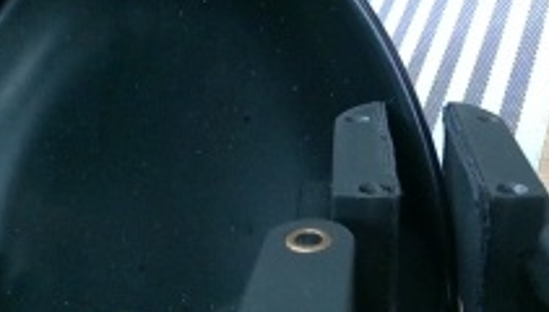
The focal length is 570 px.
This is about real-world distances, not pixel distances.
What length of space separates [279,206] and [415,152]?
5.4 centimetres

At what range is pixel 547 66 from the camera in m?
0.253

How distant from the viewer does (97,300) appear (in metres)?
0.179

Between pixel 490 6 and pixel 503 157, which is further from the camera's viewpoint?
pixel 490 6

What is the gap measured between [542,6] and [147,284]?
23.7 cm

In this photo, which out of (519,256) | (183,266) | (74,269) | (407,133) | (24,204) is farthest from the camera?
(24,204)

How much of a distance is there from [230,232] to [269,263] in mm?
88

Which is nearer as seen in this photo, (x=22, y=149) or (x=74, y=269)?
(x=74, y=269)

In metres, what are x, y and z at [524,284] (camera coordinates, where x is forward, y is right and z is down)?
(0.069, 0.032, 0.017)

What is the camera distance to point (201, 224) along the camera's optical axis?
160 millimetres

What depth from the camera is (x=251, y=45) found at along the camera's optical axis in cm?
15.5

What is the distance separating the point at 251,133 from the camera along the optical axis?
15.6 centimetres

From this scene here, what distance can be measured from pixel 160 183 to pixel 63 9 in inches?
2.89

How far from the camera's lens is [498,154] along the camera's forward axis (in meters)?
0.079

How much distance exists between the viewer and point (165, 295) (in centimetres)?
16.1

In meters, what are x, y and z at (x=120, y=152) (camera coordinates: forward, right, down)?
(0.189, -0.047, -0.002)

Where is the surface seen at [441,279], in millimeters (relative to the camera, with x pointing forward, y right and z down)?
(86, 26, 19)

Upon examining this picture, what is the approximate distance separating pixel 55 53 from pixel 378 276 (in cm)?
16.9

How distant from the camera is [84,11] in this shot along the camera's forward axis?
199mm

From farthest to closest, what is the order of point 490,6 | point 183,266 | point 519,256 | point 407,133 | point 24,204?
point 490,6 → point 24,204 → point 183,266 → point 407,133 → point 519,256

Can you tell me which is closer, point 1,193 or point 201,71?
point 201,71

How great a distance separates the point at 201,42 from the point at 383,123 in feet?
0.299

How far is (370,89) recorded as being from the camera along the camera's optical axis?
0.368 feet
